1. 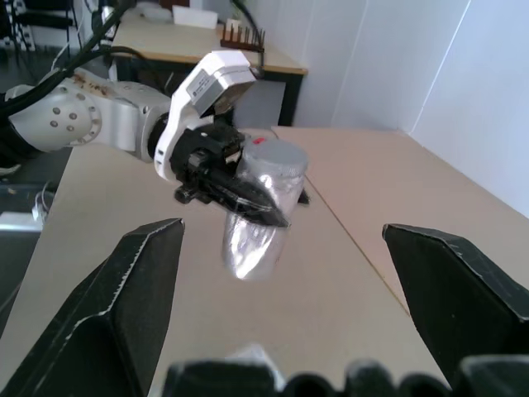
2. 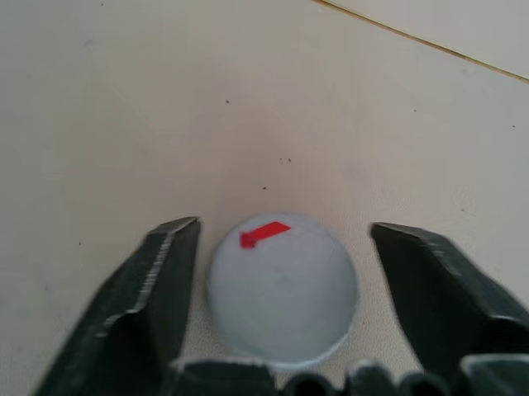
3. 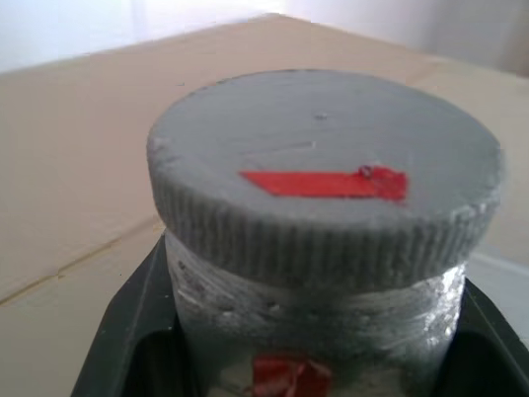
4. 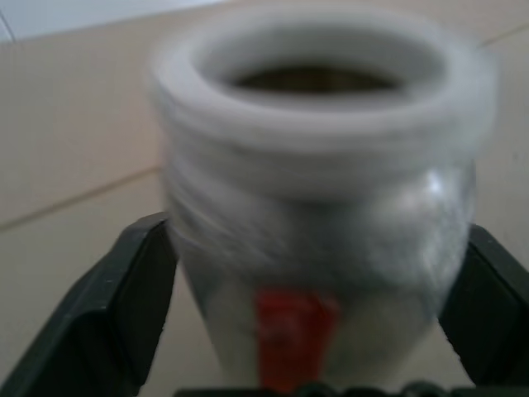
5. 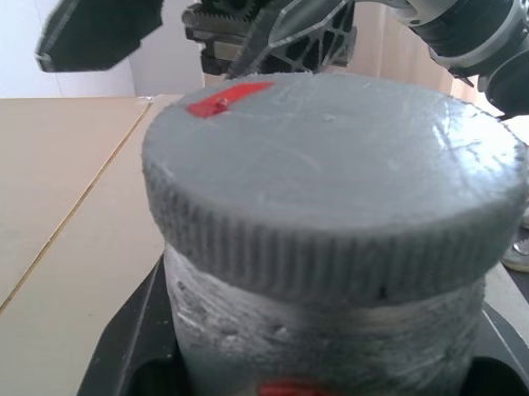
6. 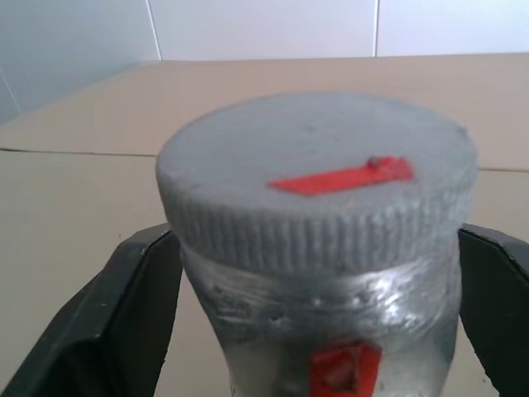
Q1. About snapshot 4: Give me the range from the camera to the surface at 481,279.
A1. About 6.9 centimetres.

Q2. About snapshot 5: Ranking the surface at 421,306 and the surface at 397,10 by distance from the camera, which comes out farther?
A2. The surface at 397,10.

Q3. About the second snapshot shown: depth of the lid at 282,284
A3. About 9.1 centimetres.

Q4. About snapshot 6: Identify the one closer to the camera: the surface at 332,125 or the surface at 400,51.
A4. The surface at 332,125.

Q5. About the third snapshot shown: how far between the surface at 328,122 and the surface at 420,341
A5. About 3.6 centimetres.

